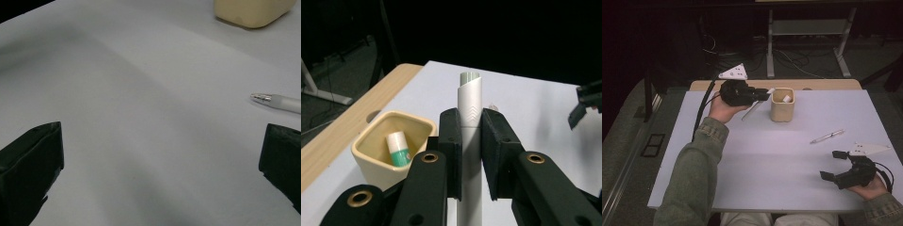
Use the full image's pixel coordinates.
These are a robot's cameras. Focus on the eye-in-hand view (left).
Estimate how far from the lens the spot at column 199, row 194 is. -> 14.6 cm
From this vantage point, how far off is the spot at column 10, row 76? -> 29.4 cm
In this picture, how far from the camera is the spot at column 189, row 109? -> 19.5 cm
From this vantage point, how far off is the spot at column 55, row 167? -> 7.8 cm
